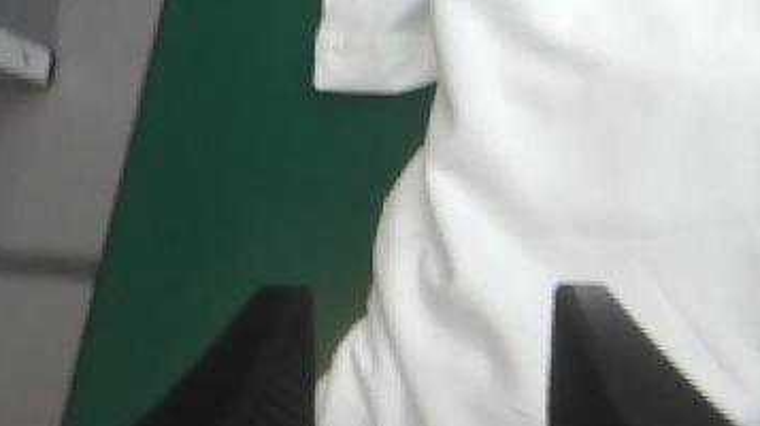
Q1. What is the lateral distance, with direction, from the gripper tips to the white T-shirt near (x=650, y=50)?
A1. The left/right gap between the gripper fingers and the white T-shirt measures 3.2 in to the right.

Q2. With 23 in more along my pointing direction, would I still be short of the white T-shirt? Write 1 for yes and 0 for no.
A2. 0

